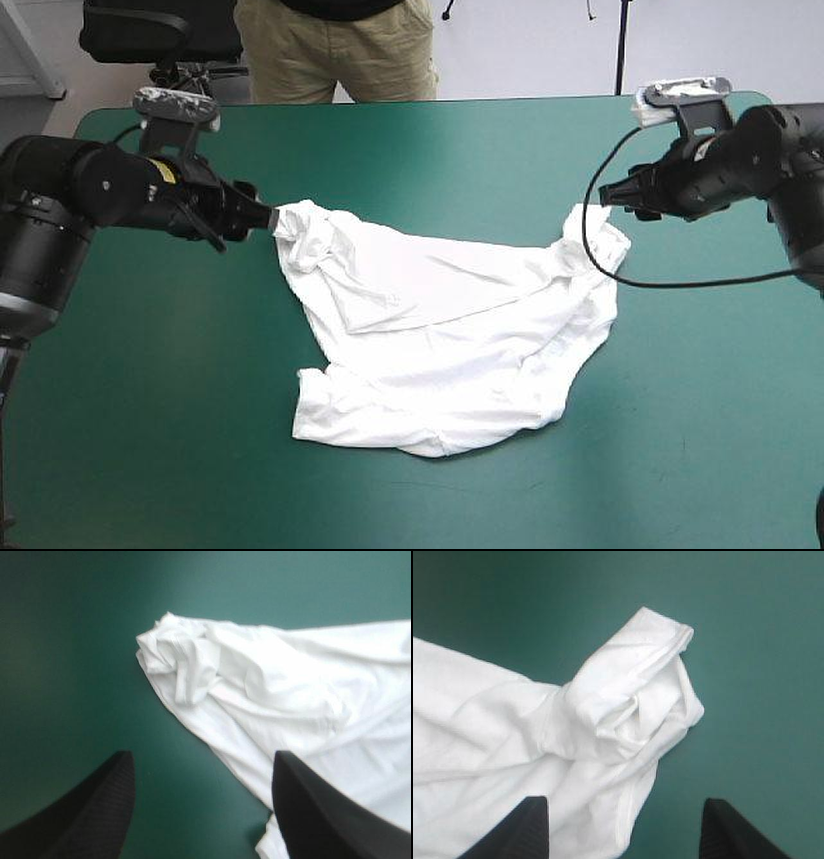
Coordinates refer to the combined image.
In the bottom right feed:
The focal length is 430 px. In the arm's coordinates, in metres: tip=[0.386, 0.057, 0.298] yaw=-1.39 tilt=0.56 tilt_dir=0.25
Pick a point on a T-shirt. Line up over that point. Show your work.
T-shirt: at (437, 752)
Going straight down, the gripper lands at: (631, 811)
Error right in the image ≈ -0.154 m
Error up in the image ≈ 0.043 m
Image right, in the arm's axes = (cos(yaw), sin(yaw)) = (cos(-1.39), sin(-1.39)) = (0.180, -0.984)
Image up, in the arm's axes = (-sin(yaw), cos(yaw)) = (0.984, 0.180)
Move = error right × image right + error up × image up = -0.154 × (0.180, -0.984) + 0.043 × (0.984, 0.180) = (0.015, 0.159) m
Target = tip + move = (0.386, 0.057) + (0.015, 0.159) = (0.401, 0.216) m
Distance to move = √(0.015² + 0.159²) = 0.160 m
Lined up already (within 0.02 m)? 0.160 ≥ 0.02, so no
